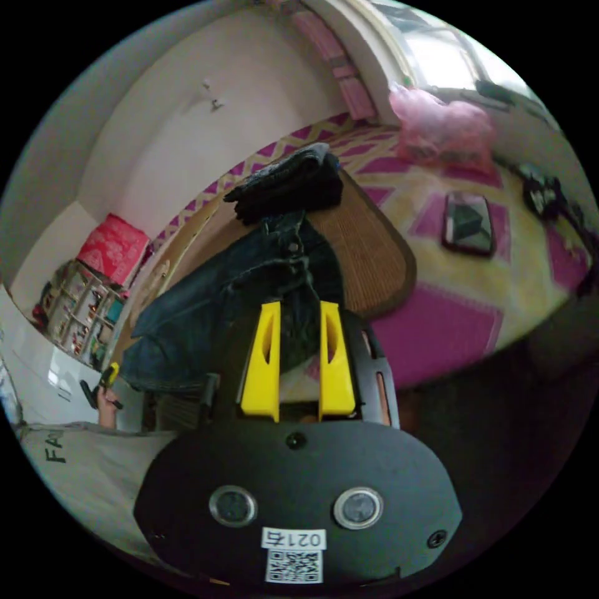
Operator: If I'm looking through this camera, how far away is the spot at x=241, y=173?
[1] 280.2cm
[2] 164.3cm
Robot: [2] 164.3cm
Operator: Under 13cm from the camera, the spot at x=446, y=362?
[1] Yes
[2] No
Robot: [2] No
Operator: camera to the spot at x=435, y=335 distance pls
[1] 13.1cm
[2] 9.4cm
[3] 18.4cm
[4] 25.8cm
Robot: [3] 18.4cm
